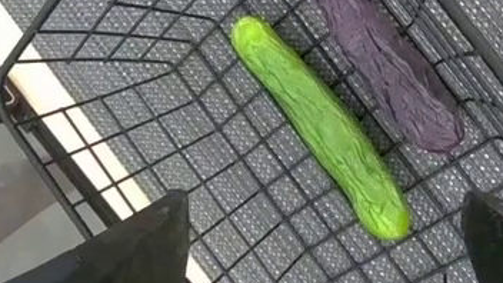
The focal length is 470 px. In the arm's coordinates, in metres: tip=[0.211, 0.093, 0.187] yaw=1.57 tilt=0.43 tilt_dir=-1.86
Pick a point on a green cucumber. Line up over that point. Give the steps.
Green cucumber: at (323, 120)
Spot straight below the gripper: (430, 95)
Offset right in the picture: about -0.062 m
Offset up in the picture: about -0.019 m
Picture right, in the arm's axes = (cos(yaw), sin(yaw)) = (cos(1.57), sin(1.57)) = (0.001, 1.000)
Picture up, in the arm's axes = (-sin(yaw), cos(yaw)) = (-1.000, 0.001)
Move = offset right * picture right + offset up * picture up = -0.062 * (0.001, 1.000) + (-0.019) * (-1.000, 0.001) = (0.019, -0.062) m
Target = tip + move = (0.211, 0.093) + (0.019, -0.062) = (0.230, 0.031) m
Length of the move = sqrt(0.019^2 + (-0.062)^2) = 0.065 m
Lined up to begin with (within 0.02 m)? 0.065 >= 0.02, so no
